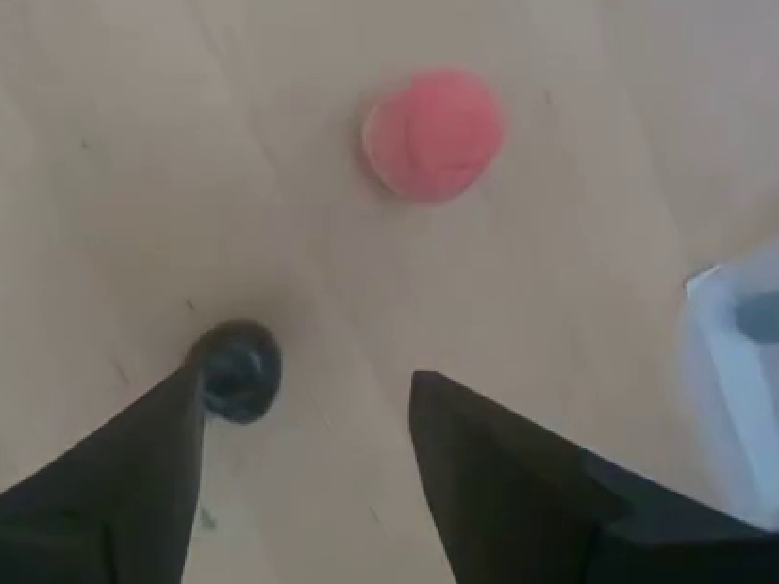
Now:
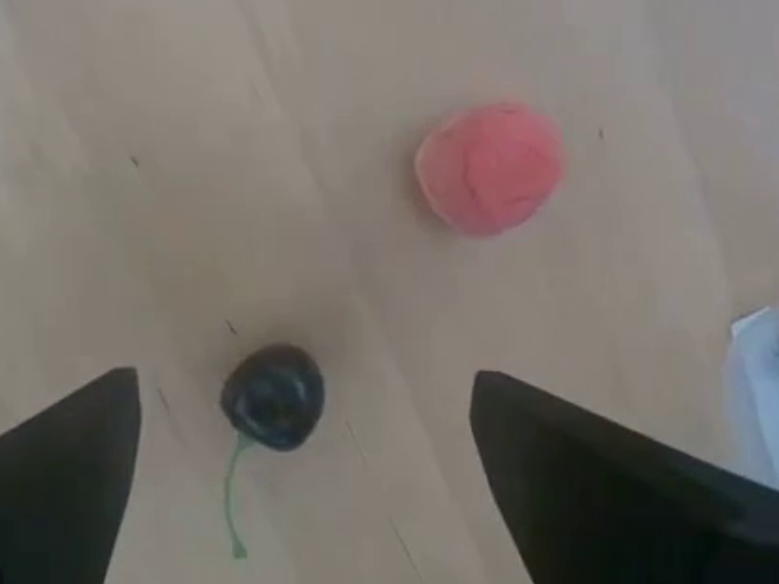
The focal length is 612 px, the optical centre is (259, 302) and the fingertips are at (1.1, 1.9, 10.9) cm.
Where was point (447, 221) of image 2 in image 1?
[396, 191]
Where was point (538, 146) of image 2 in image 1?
[476, 109]
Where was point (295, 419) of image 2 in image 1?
[253, 391]
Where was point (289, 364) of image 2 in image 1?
[246, 338]
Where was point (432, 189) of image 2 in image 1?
[379, 160]
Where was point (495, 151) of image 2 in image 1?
[433, 117]
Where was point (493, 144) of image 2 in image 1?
[431, 110]
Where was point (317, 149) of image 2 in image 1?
[265, 126]
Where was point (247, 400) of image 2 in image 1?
[205, 374]
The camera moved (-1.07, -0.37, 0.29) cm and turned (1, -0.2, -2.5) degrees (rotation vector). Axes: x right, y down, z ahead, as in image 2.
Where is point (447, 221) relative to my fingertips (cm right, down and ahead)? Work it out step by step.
In image 1: (396, 191)
Lens distortion: small
Corrected for the turn = (396, 191) rotated by (-1, 0.2, 2.5) degrees = (402, 208)
Parallax in x = 402 - 447 = -45 px
Pixels from centre = 402 - 259 = 143 px
Depth = (focal length * move right - pixels from centre * move ahead) / parallax = (612 * (-1.07) - 143 * 0.29) / (-45) = (-654.84 - 41.47) / (-45) = -696.31 / (-45) = 15.5 cm
Right of the camera = (x - centre x) * depth / focal length = (447 - 259) * 15.5 / 612 = 4.8 cm
Down from the camera = (y - centre y) * depth / focal length = (221 - 302) * 15.5 / 612 = -2.1 cm
Offset = (right, down, depth) - fingertips = (4.8, -2.1, 15.5) - (1.1, 1.9, 10.9) = (3.7, -4.0, 4.6) cm
Between the fingers? no
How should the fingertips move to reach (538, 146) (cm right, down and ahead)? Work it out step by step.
In image 1: (476, 109)
Lens distortion: small
Corrected for the turn = (476, 109) rotated by (-1, 0.2, 2.5) degrees = (485, 130)
Parallax in x = 485 - 538 = -53 px
Pixels from centre = 485 - 259 = 226 px
Depth = (focal length * move right - pixels from centre * move ahead) / parallax = (612 * (-1.07) - 226 * 0.29) / (-53) = (-654.84 - 65.54) / (-53) = -720.38 / (-53) = 13.6 cm
Right of the camera = (x - centre x) * depth / focal length = (538 - 259) * 13.6 / 612 = 6.2 cm
Down from the camera = (y - centre y) * depth / focal length = (146 - 302) * 13.6 / 612 = -3.5 cm
Offset = (right, down, depth) - fingertips = (6.2, -3.5, 13.6) - (1.1, 1.9, 10.9) = (5.1, -5.4, 2.7) cm
Between the fingers? no
